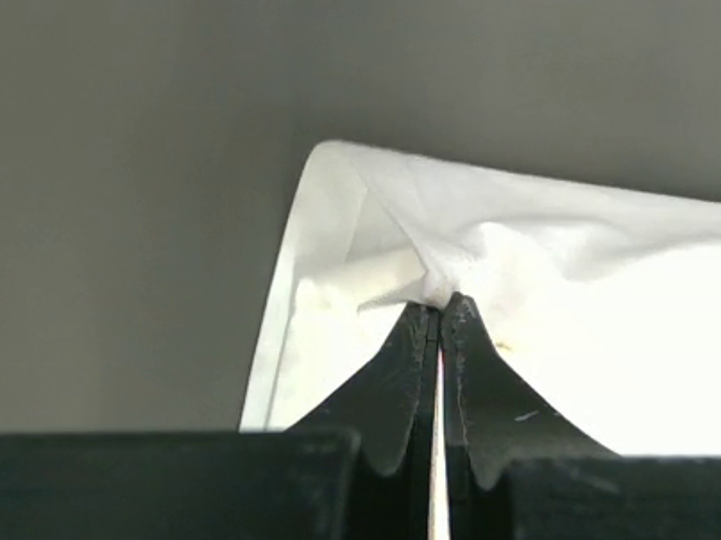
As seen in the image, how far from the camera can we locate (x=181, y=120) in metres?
0.22

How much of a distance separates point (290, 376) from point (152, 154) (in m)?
0.08

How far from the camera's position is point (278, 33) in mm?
216

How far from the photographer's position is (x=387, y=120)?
0.728 ft

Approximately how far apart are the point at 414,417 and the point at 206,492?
0.05 metres

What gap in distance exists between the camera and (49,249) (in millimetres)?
219

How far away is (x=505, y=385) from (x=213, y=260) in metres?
0.14

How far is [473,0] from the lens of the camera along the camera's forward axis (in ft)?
0.72

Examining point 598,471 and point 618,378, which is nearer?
point 598,471

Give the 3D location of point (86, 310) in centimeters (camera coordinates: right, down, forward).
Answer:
(-8.3, 1.2, 22.3)

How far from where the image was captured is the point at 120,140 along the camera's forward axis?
8.53 inches

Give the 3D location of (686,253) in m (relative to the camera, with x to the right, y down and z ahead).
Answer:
(0.098, -0.005, 0.200)

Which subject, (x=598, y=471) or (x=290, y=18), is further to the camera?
(x=290, y=18)

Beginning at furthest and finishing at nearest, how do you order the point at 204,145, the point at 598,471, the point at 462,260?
the point at 204,145 > the point at 462,260 > the point at 598,471

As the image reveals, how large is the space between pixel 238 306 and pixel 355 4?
0.10 m

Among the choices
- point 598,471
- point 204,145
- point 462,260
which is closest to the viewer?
point 598,471

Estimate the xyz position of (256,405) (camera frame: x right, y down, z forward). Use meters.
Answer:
(-0.032, 0.042, 0.225)

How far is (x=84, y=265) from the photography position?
0.22 m

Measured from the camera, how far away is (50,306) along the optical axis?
22.2cm

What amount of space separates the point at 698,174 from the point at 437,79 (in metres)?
0.10

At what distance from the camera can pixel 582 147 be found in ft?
0.75
